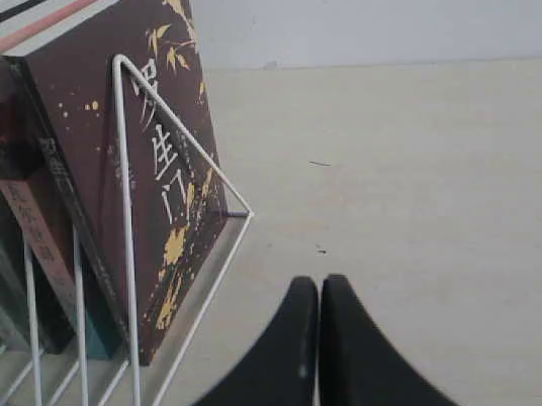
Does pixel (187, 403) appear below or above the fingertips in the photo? Pixel (187, 403) appears below the fingertips in the photo.
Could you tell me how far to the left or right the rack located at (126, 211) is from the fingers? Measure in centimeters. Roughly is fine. For the rack located at (126, 211): 10 cm left.
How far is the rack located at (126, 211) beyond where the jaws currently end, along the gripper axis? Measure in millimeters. Estimated 137 mm.
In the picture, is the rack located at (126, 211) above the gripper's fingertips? Yes.
